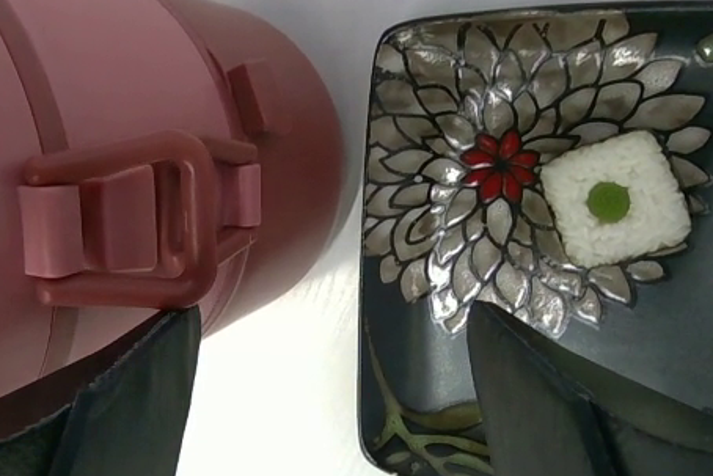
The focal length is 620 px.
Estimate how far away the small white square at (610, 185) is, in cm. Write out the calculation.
True size ≈ 3.9 cm
Edges: (598, 143), (632, 256)
Size in pixels = √((632 − 598)² + (256 − 143)²) = 118 px
Distance = focal length × true size ÷ size in pixels = 620 × 3.9 ÷ 118 = 20.5 cm
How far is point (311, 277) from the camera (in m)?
0.294
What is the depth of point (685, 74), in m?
0.204
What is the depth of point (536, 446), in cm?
10.1
